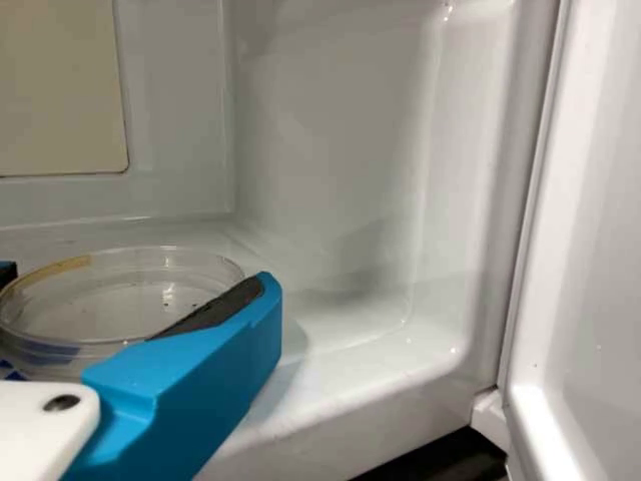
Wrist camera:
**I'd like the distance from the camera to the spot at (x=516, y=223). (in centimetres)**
12.3cm

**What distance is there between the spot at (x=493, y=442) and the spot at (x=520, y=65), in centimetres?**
11.2cm

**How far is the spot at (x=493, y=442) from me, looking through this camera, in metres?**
0.144m

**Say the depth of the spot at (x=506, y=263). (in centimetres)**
12.6cm

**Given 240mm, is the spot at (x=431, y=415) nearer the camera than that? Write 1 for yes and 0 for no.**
1

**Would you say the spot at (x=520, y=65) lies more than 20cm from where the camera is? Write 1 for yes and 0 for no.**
0

